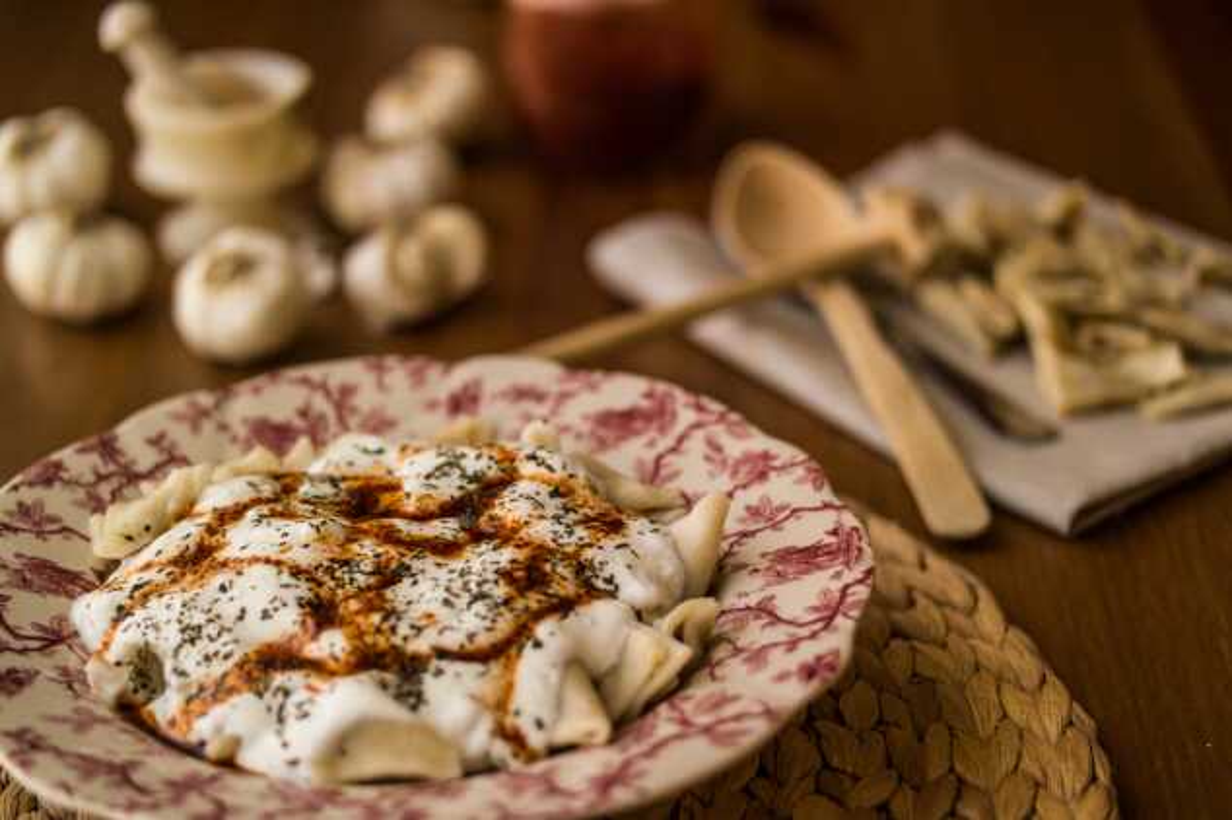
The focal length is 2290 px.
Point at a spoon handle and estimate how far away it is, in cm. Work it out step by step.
Pixel: (702, 306)
Edges: (523, 352), (885, 243)
Apparent size = sqrt((885 - 523)^2 + (352 - 243)^2) = 378 px
Actual size ≈ 13.3 cm
Distance from the camera = focal length * actual size / apparent size = 2290 * 13.3 / 378 = 80.6 cm
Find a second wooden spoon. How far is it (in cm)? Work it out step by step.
Pixel: (813, 222)
Edges: (743, 148), (976, 533)
Apparent size = sqrt((976 - 743)^2 + (533 - 148)^2) = 450 px
Actual size ≈ 17.4 cm
Distance from the camera = focal length * actual size / apparent size = 2290 * 17.4 / 450 = 88.5 cm
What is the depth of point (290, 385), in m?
0.671
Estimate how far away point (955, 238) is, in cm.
85.6
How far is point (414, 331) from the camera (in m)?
0.870
